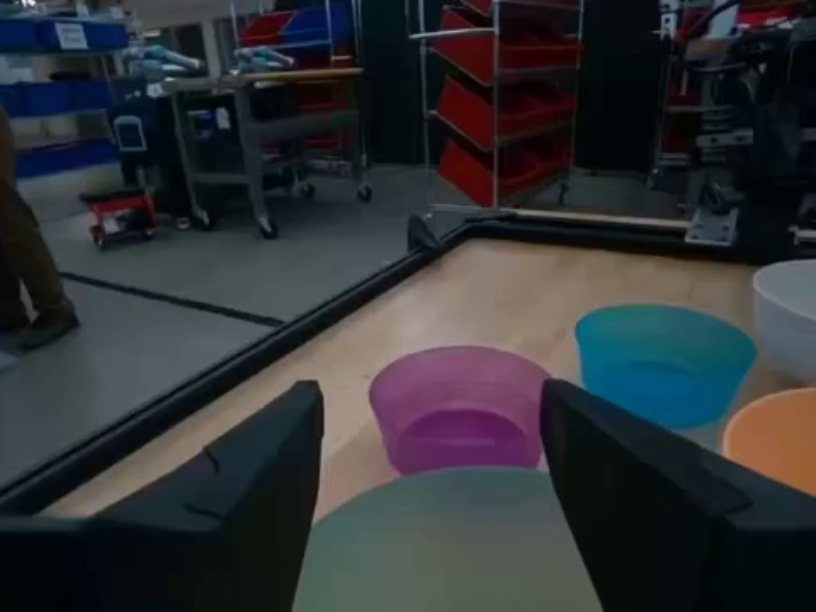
Seen from the camera, the purple bowl located at (456, 396) lies at a depth of 15.8 inches.
Ignoring sideways offset, the blue bowl located at (667, 357) is ahead of the fingertips along the approach axis by 12.1 inches.
The horizontal offset in the image from the tool tip to the purple bowl located at (456, 396) is 1.5 inches to the right.
Compared with the fingertips, the blue bowl located at (667, 357) sits off to the side by 8.4 inches to the right.
